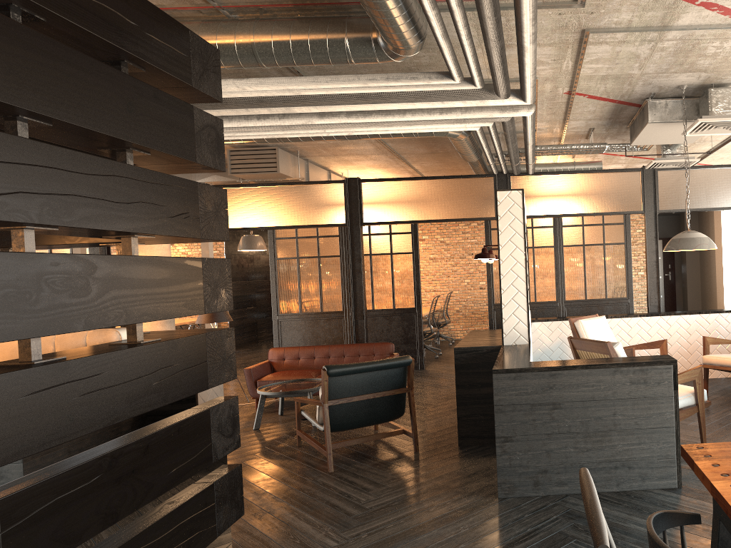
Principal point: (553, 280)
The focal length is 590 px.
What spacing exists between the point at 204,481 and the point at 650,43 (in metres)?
4.03

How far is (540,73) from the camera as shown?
16.5 feet

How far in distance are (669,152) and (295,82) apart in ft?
16.1

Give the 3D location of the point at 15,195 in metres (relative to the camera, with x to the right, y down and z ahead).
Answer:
(-1.77, -0.28, 1.95)

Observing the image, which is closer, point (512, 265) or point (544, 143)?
point (512, 265)

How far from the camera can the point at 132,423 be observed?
2544mm

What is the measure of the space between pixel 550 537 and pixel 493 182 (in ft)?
18.0

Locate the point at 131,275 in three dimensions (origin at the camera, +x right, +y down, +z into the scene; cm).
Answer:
(-178, -2, 250)

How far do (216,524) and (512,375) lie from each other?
1762 mm

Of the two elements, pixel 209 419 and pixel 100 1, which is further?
pixel 209 419

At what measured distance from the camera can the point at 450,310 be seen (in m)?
12.7

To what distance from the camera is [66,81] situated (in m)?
2.19

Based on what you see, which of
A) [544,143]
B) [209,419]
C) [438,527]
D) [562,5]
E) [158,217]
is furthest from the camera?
[544,143]

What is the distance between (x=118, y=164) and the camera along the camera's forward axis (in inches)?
96.2

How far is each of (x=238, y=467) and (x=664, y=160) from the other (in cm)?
579

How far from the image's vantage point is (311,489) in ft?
13.4

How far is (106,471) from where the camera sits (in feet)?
7.56

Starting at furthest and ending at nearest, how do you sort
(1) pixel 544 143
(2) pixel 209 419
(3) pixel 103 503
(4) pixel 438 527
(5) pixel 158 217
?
(1) pixel 544 143
(4) pixel 438 527
(2) pixel 209 419
(5) pixel 158 217
(3) pixel 103 503

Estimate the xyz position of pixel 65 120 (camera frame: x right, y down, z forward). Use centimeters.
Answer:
(-179, -59, 217)

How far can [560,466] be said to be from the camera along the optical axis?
3.78 meters

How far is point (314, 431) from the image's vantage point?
5.64 m

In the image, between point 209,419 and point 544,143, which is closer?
point 209,419

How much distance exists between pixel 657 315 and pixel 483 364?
2.98 metres
